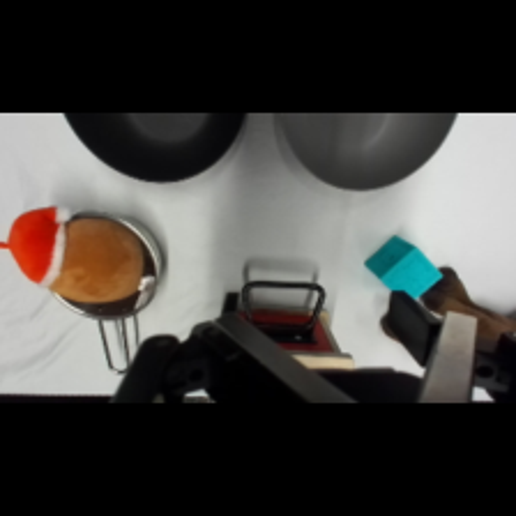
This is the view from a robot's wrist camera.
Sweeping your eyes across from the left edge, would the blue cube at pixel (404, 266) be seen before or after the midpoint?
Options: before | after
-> after
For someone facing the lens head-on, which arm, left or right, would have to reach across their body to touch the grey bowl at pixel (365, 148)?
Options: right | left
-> right
